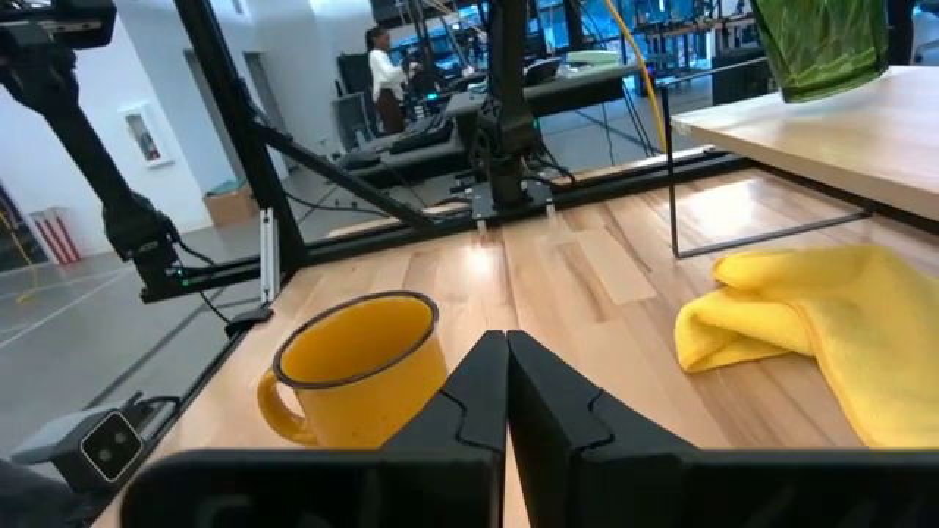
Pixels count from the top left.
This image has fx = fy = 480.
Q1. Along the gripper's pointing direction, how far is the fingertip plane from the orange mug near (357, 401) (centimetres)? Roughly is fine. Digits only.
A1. 13

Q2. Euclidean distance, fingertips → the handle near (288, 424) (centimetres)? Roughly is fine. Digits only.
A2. 28

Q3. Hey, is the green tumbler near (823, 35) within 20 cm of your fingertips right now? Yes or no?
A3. No.

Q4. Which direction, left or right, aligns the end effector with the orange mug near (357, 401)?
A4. left

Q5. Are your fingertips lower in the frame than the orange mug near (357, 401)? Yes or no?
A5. No.

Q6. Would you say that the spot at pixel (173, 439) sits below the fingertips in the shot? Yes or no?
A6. Yes.

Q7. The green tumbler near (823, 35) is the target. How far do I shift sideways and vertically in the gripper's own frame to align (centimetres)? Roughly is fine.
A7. right: 23, up: 9

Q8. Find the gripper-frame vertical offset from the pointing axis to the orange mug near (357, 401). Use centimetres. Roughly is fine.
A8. down: 11

